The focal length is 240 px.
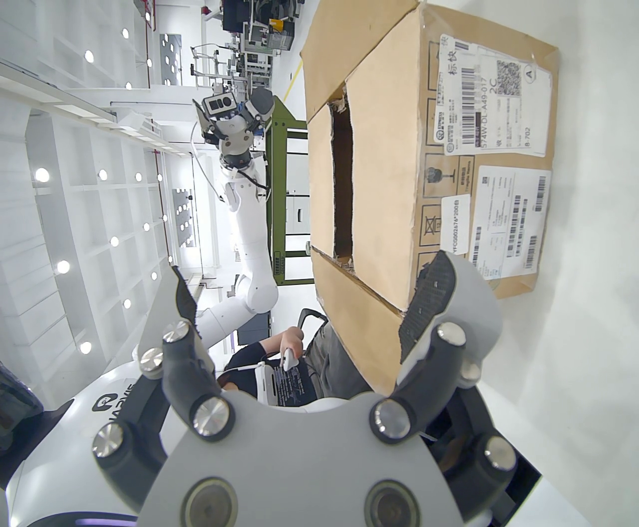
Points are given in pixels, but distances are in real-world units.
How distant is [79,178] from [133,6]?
4434 mm

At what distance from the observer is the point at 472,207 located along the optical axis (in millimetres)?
187

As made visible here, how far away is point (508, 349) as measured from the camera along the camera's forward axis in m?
0.264

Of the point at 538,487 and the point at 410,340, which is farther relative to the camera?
the point at 538,487

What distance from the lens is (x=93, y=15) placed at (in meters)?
4.040

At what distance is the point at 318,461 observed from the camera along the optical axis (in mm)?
51

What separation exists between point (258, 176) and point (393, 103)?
1.387 ft

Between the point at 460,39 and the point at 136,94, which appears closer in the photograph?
the point at 460,39

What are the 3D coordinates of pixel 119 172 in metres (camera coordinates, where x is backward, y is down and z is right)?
(-5.365, -1.917, -4.485)

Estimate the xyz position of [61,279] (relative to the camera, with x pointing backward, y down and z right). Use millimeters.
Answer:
(-4072, 465, -4552)

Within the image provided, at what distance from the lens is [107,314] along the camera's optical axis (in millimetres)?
4732

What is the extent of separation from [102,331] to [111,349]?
44.0 cm

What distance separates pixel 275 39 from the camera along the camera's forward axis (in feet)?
11.823

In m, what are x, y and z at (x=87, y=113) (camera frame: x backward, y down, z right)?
(-4.126, -2.646, -4.182)

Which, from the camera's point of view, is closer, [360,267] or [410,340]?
[410,340]

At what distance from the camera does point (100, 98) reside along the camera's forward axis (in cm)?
443.9

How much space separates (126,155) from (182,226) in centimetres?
221.7

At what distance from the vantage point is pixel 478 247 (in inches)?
7.75

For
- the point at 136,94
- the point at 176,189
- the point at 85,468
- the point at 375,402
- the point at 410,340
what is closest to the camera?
the point at 375,402

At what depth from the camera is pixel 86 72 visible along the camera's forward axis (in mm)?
4163

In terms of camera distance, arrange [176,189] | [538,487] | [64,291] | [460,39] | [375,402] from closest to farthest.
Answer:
[375,402] → [460,39] → [538,487] → [64,291] → [176,189]

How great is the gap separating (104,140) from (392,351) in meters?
7.090

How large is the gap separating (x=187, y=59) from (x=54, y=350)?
6795 mm
